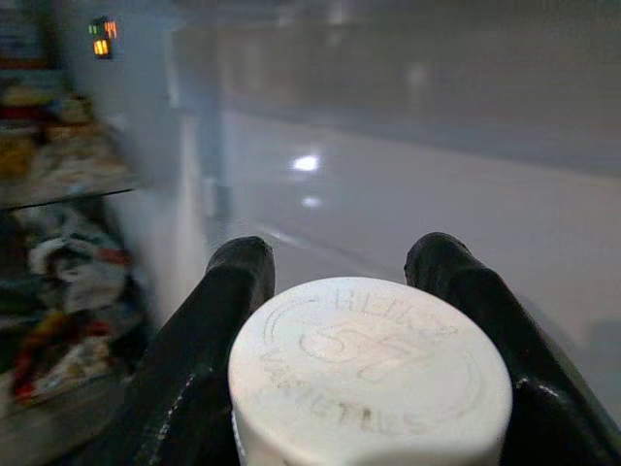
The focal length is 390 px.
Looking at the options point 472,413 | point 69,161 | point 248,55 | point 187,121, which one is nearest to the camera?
point 472,413

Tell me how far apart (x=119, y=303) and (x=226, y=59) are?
405 mm

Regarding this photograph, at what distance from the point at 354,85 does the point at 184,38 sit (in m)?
0.165

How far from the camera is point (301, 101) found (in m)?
0.243

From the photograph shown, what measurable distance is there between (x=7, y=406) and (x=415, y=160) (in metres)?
0.578

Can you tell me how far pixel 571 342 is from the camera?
0.508ft

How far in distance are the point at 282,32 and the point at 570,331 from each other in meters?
0.220

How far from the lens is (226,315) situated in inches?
2.52

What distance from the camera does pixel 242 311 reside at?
66mm

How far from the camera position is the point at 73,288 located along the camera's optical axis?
20.16 inches

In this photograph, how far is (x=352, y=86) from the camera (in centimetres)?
21.1

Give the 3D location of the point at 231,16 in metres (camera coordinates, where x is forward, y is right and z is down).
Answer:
(0.272, -0.055, -0.148)

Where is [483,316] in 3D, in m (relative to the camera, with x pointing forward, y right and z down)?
(0.066, 0.030, 0.015)

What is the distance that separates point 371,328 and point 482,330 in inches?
0.77

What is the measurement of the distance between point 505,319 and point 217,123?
288 mm

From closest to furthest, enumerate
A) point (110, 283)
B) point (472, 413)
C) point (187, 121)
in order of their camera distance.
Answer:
point (472, 413) → point (187, 121) → point (110, 283)

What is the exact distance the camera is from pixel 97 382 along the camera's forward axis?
54.1 centimetres

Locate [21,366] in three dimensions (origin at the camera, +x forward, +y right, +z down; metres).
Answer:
(0.483, -0.359, 0.173)

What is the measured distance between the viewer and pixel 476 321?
0.066m

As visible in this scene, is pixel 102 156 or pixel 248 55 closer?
pixel 248 55

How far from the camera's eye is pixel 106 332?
20.68 inches

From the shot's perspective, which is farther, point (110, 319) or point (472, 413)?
point (110, 319)
